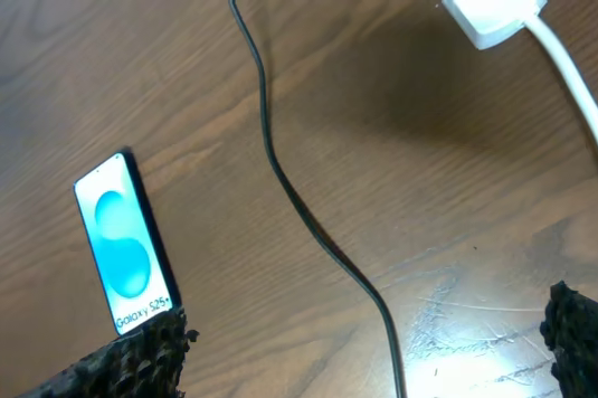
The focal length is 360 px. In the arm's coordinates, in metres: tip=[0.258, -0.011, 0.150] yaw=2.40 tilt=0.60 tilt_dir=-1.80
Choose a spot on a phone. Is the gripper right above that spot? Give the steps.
Phone: at (115, 211)
Where the gripper would land: (426, 271)
Gap right in the image: about -0.278 m
Gap up in the image: about 0.043 m
Image right, in the arm's axes = (cos(yaw), sin(yaw)) = (cos(2.40), sin(2.40)) = (-0.737, 0.675)
Image up, in the arm's axes = (-sin(yaw), cos(yaw)) = (-0.675, -0.737)
Move = gap right * image right + gap up * image up = -0.278 * (-0.737, 0.675) + 0.043 * (-0.675, -0.737) = (0.176, -0.219) m
Target = tip + move = (0.258, -0.011) + (0.176, -0.219) = (0.434, -0.230) m
Distance to move = sqrt(0.176^2 + (-0.219)^2) = 0.281 m
Lined up (within 0.02 m)? 0.281 >= 0.02, so no
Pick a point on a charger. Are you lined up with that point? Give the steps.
Charger: at (491, 18)
Where the gripper would land: (426, 271)
Gap right in the image: about 0.044 m
Gap up in the image: about 0.154 m
Image right, in the arm's axes = (cos(yaw), sin(yaw)) = (cos(2.40), sin(2.40)) = (-0.737, 0.675)
Image up, in the arm's axes = (-sin(yaw), cos(yaw)) = (-0.675, -0.737)
Move = gap right * image right + gap up * image up = 0.044 * (-0.737, 0.675) + 0.154 * (-0.675, -0.737) = (-0.136, -0.084) m
Target = tip + move = (0.258, -0.011) + (-0.136, -0.084) = (0.122, -0.095) m
Distance to move = sqrt((-0.136)^2 + (-0.084)^2) = 0.160 m
Lined up (within 0.02 m)? 0.160 >= 0.02, so no
